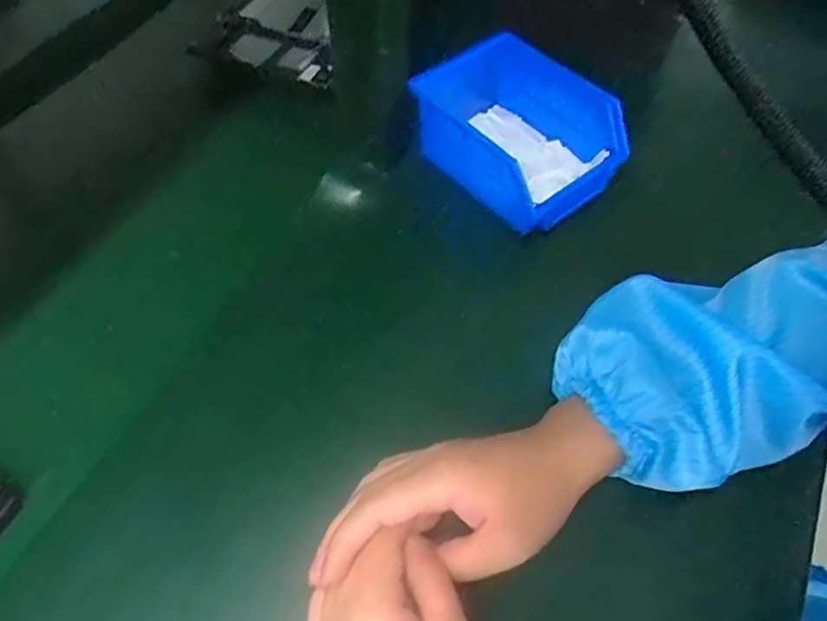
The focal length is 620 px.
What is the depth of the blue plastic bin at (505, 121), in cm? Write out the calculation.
Opposite edges: (438, 63), (599, 193)
True size ≈ 16.3 cm
Size in the image = √((599 − 438)² + (193 − 63)²) = 207 px
Distance = focal length × true size ÷ size in the image = 620 × 16.3 ÷ 207 = 48.8 cm
